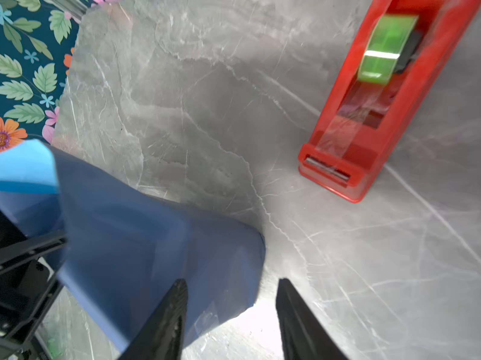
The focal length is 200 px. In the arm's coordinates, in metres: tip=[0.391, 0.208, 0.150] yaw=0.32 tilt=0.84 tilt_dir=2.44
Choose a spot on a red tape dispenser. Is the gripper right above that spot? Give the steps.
Red tape dispenser: pixel (366, 103)
Going straight down, the gripper lands at: (228, 289)
Offset right in the picture ≈ 0.073 m
Offset up in the picture ≈ 0.106 m
Picture right, in the arm's axes = (cos(yaw), sin(yaw)) = (cos(0.32), sin(0.32)) = (0.949, 0.315)
Picture up, in the arm's axes = (-sin(yaw), cos(yaw)) = (-0.315, 0.949)
Move = offset right * picture right + offset up * picture up = 0.073 * (0.949, 0.315) + 0.106 * (-0.315, 0.949) = (0.036, 0.124) m
New position = tip + move = (0.391, 0.208) + (0.036, 0.124) = (0.427, 0.332) m
Distance to move = sqrt(0.036^2 + 0.124^2) = 0.129 m
Lined up (within 0.02 m)? 0.129 >= 0.02, so no
